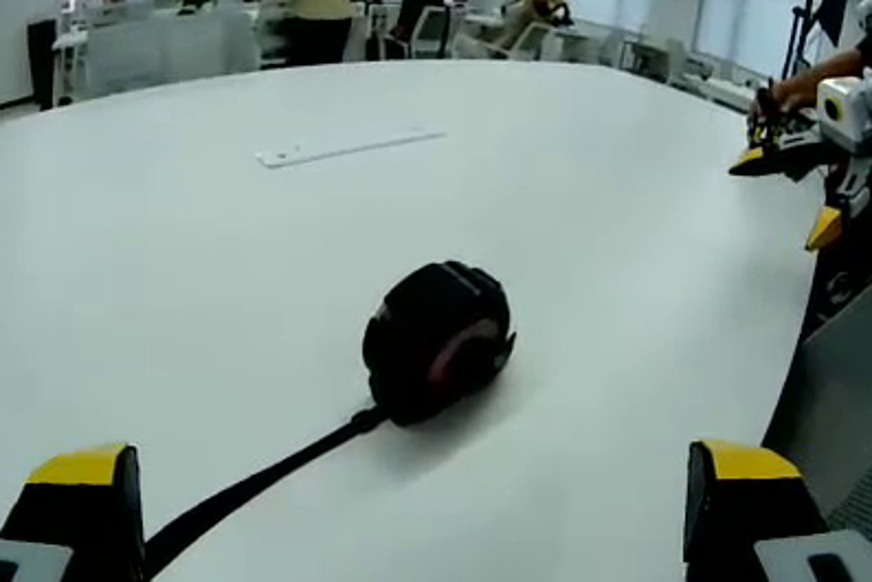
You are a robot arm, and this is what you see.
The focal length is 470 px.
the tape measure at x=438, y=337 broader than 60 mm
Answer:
yes
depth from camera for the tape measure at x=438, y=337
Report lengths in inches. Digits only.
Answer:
9.1
